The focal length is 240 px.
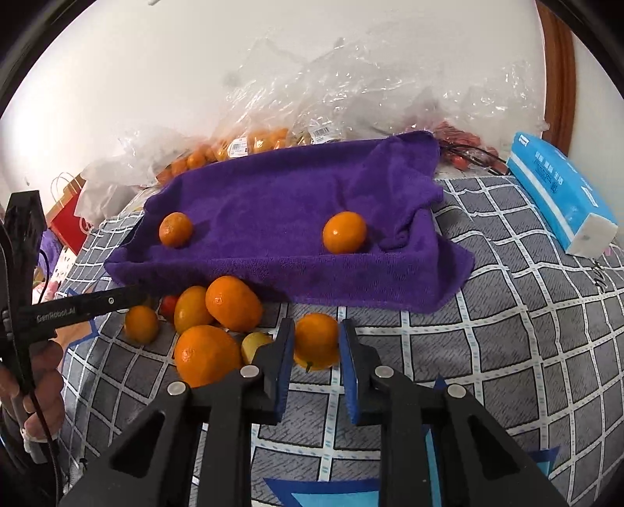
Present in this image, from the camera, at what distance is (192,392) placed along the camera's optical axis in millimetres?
66

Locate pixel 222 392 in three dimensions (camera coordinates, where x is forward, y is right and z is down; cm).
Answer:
(6.6, -3.0, 4.1)

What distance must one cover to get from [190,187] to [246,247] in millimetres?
197

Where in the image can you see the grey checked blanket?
(507,332)

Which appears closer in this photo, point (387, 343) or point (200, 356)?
point (200, 356)

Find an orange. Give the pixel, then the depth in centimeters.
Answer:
[316,341], 11.8 centimeters

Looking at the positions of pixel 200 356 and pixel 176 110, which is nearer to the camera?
pixel 200 356

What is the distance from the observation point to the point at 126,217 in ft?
1.168

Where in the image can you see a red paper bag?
[68,218]

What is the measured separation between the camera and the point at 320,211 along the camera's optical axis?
232 millimetres

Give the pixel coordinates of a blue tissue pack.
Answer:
(558, 191)

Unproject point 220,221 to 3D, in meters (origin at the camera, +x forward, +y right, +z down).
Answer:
(0.258, -0.111, -0.052)

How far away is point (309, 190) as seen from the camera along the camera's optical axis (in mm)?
263

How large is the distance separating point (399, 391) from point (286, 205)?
0.221 metres

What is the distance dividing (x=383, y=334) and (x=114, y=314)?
271 mm

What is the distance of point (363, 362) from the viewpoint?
8.4 cm

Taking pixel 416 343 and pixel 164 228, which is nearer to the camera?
pixel 416 343

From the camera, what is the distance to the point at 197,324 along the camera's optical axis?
0.503ft

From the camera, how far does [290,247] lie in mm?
204

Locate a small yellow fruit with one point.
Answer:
(256, 345)

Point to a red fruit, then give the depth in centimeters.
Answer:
(170,304), 16.7 centimeters

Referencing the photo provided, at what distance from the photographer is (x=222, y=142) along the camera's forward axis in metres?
0.403

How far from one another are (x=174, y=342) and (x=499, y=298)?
245 mm
